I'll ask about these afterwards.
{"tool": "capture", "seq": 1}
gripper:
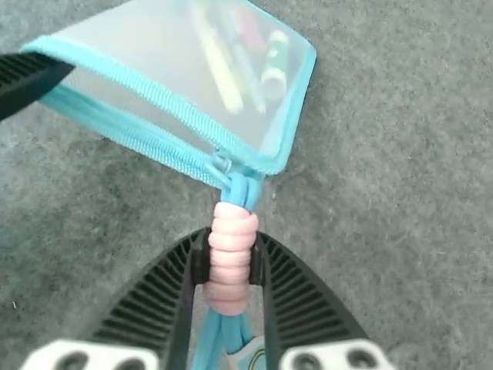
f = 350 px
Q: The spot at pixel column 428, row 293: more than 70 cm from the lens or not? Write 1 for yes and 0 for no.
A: 0
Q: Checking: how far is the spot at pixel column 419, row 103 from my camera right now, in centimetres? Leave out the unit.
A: 32.4
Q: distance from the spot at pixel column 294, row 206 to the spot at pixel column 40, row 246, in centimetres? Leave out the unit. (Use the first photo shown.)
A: 19.7
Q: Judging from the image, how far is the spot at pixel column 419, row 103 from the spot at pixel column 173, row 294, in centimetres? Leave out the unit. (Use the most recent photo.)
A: 30.8
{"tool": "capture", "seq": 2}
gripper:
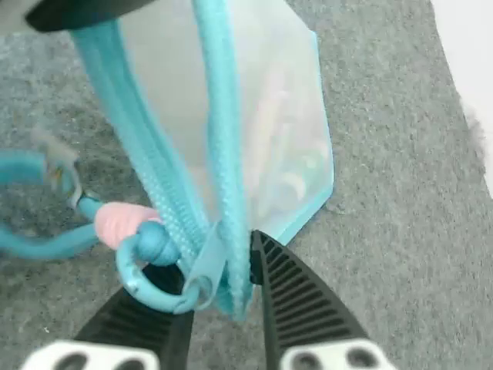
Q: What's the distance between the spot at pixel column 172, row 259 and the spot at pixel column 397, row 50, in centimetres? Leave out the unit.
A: 35.3
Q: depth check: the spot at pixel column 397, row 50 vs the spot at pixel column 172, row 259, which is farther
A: spot at pixel column 397, row 50
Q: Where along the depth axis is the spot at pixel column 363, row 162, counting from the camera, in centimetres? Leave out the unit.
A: 30.5
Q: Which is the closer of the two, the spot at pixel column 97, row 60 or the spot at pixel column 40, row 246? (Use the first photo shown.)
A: spot at pixel column 97, row 60
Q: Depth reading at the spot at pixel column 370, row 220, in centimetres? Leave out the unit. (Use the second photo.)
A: 29.6
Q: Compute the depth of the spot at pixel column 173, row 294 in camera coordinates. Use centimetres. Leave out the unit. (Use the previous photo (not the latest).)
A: 9.6
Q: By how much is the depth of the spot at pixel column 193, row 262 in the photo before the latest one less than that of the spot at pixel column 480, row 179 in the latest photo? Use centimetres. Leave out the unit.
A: 27.6
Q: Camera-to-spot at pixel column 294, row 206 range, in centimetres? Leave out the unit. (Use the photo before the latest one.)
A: 28.9
